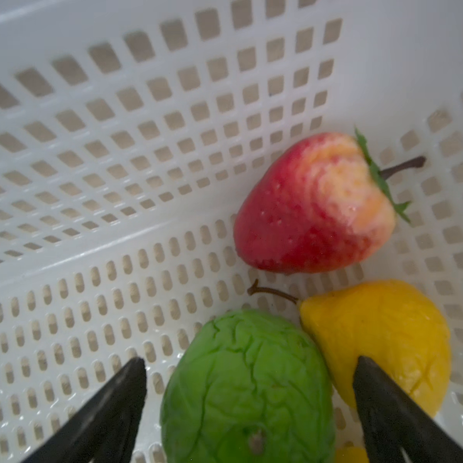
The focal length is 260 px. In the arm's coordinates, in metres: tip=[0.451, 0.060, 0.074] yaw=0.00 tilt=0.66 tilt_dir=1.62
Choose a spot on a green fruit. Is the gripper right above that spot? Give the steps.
Green fruit: pixel (245, 389)
Spot straight below the gripper: (247, 377)
Offset right in the picture ~ 0.000 m
Offset up in the picture ~ -0.001 m
Picture right, in the arm's axes = (cos(yaw), sin(yaw)) = (cos(0.00), sin(0.00)) = (1.000, 0.000)
Picture up, in the arm's axes = (-sin(yaw), cos(yaw)) = (0.000, 1.000)
Move = offset right * picture right + offset up * picture up = 0.000 * (1.000, 0.000) + (-0.001) * (0.000, 1.000) = (0.000, -0.001) m
Goal = tip + move = (0.451, 0.060) + (0.000, -0.001) = (0.451, 0.059) m
Length of the move = sqrt(0.000**2 + (-0.001)**2) = 0.001 m
Lined up (within 0.02 m)? 0.001 < 0.02, so yes
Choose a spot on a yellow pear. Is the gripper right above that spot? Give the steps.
Yellow pear: pixel (381, 333)
Spot straight below the gripper: (247, 377)
Offset right in the picture ~ 0.050 m
Offset up in the picture ~ 0.014 m
Picture right, in the arm's axes = (cos(yaw), sin(yaw)) = (cos(0.00), sin(0.00)) = (1.000, 0.000)
Picture up, in the arm's axes = (-sin(yaw), cos(yaw)) = (0.000, 1.000)
Move = offset right * picture right + offset up * picture up = 0.050 * (1.000, 0.000) + 0.014 * (0.000, 1.000) = (0.050, 0.014) m
Goal = tip + move = (0.451, 0.060) + (0.050, 0.014) = (0.501, 0.074) m
Length of the move = sqrt(0.050**2 + 0.014**2) = 0.052 m
Lined up (within 0.02 m)? 0.052 >= 0.02, so no
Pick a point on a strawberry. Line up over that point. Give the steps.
Strawberry: pixel (312, 208)
Spot straight below the gripper: (247, 377)
Offset right in the picture ~ 0.026 m
Offset up in the picture ~ 0.058 m
Picture right, in the arm's axes = (cos(yaw), sin(yaw)) = (cos(0.00), sin(0.00)) = (1.000, 0.000)
Picture up, in the arm's axes = (-sin(yaw), cos(yaw)) = (0.000, 1.000)
Move = offset right * picture right + offset up * picture up = 0.026 * (1.000, 0.000) + 0.058 * (0.000, 1.000) = (0.026, 0.058) m
Goal = tip + move = (0.451, 0.060) + (0.026, 0.058) = (0.477, 0.118) m
Length of the move = sqrt(0.026**2 + 0.058**2) = 0.064 m
Lined up already (within 0.02 m)? 0.064 >= 0.02, so no
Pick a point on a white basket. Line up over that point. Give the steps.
White basket: pixel (85, 140)
Spot straight below the gripper: (247, 377)
Offset right in the picture ~ -0.055 m
Offset up in the picture ~ 0.077 m
Picture right, in the arm's axes = (cos(yaw), sin(yaw)) = (cos(0.00), sin(0.00)) = (1.000, 0.000)
Picture up, in the arm's axes = (-sin(yaw), cos(yaw)) = (0.000, 1.000)
Move = offset right * picture right + offset up * picture up = -0.055 * (1.000, 0.000) + 0.077 * (0.000, 1.000) = (-0.055, 0.077) m
Goal = tip + move = (0.451, 0.060) + (-0.055, 0.077) = (0.396, 0.137) m
Length of the move = sqrt((-0.055)**2 + 0.077**2) = 0.095 m
Lined up already (within 0.02 m)? 0.095 >= 0.02, so no
